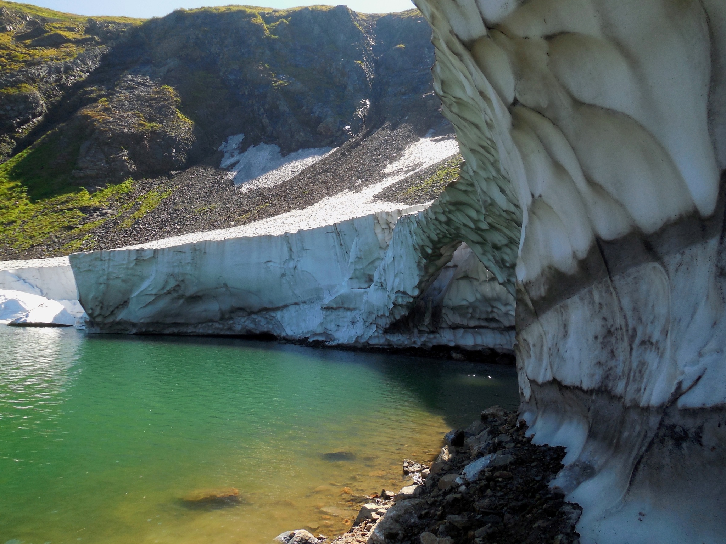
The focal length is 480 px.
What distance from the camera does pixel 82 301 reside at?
52.9 ft

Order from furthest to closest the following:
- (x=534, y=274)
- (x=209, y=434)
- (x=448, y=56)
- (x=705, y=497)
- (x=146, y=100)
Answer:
(x=146, y=100) > (x=209, y=434) > (x=448, y=56) > (x=534, y=274) > (x=705, y=497)

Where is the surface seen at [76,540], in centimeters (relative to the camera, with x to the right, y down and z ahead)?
(-170, 159, 286)

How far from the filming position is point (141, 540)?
9.39 ft

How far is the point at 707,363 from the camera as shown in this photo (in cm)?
149

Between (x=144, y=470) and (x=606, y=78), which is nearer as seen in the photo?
(x=606, y=78)

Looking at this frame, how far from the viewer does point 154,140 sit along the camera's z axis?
120 ft

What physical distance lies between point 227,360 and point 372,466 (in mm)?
6869

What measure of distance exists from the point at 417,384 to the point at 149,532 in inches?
225

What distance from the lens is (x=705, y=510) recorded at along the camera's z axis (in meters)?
1.39

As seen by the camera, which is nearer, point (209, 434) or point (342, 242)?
point (209, 434)

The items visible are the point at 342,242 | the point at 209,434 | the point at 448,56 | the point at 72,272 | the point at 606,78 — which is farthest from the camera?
the point at 72,272

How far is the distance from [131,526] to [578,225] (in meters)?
3.18

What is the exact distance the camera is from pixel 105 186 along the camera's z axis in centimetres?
3366

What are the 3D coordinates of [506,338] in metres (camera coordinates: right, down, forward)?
(3.23, 1.49, 10.83)

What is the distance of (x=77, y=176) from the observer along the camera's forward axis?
111ft

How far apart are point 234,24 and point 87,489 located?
4880 cm

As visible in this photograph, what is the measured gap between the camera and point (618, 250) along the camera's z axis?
6.70 feet

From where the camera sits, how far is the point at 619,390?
6.57ft

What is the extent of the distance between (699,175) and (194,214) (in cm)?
3189

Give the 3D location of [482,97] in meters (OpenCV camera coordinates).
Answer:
(0.78, -1.14, 3.14)

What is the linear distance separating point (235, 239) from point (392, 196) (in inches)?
440

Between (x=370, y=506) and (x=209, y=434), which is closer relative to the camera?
(x=370, y=506)
